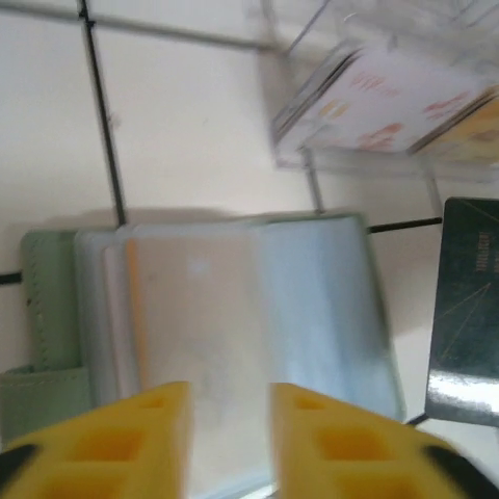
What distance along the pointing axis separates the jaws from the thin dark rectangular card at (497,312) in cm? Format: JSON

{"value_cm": 5.7}

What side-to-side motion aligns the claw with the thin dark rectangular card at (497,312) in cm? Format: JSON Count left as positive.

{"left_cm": -10.0}

